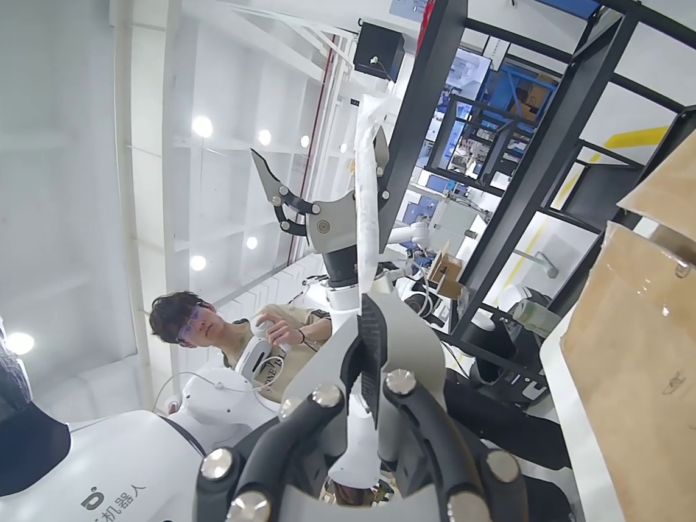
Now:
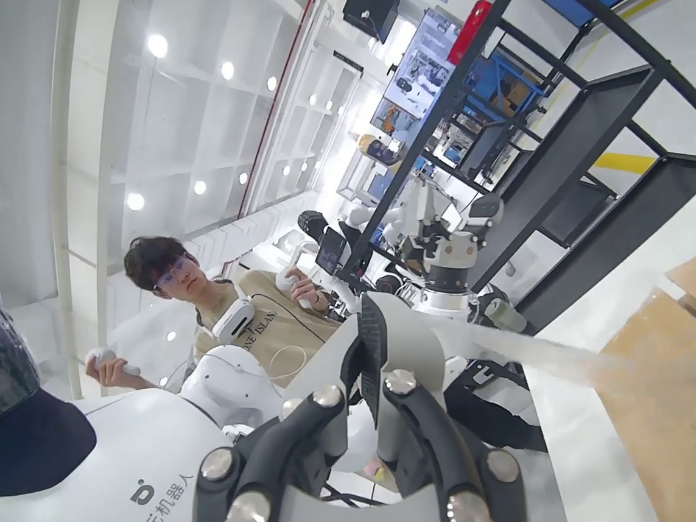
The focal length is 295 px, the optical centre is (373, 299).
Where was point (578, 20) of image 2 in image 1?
[585, 13]
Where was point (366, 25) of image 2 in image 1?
[376, 69]
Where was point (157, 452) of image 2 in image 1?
[118, 464]
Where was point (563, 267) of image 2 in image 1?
[601, 256]
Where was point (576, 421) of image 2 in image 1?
hidden
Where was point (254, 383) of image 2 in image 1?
[237, 399]
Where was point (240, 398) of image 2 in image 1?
[222, 413]
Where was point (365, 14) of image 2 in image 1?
[373, 59]
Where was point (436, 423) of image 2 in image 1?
on the gripper
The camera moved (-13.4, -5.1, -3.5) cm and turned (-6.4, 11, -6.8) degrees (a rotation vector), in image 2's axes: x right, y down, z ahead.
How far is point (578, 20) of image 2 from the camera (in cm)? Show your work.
In image 1: (585, 13)
Lens distortion: too large to triangulate
Estimated depth ≈ 264.1 cm
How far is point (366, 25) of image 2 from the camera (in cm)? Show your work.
In image 1: (376, 69)
Lens distortion: too large to triangulate
Estimated depth ≈ 319.2 cm
